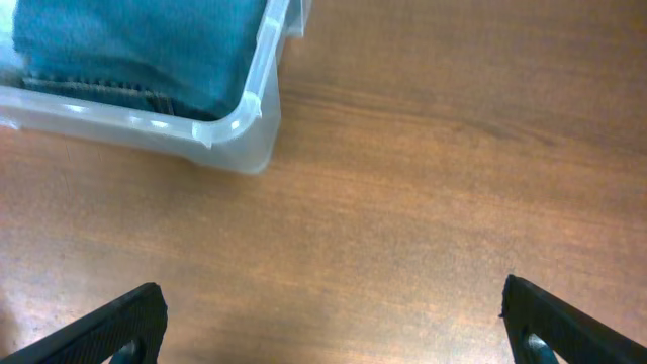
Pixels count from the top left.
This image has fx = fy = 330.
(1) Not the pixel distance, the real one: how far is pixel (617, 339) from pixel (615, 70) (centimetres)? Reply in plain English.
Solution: The estimated distance from pixel (615, 70) to pixel (617, 339) is 42.3cm.
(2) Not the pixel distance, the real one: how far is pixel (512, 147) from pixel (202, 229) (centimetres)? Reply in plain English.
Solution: The estimated distance from pixel (202, 229) to pixel (512, 147) is 32.1cm.
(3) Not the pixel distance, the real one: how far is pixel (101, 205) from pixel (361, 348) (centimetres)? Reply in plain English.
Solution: The estimated distance from pixel (361, 348) to pixel (101, 205) is 28.7cm.
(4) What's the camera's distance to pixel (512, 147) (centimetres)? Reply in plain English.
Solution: Seen from the camera, pixel (512, 147) lies at a depth of 33.2cm.
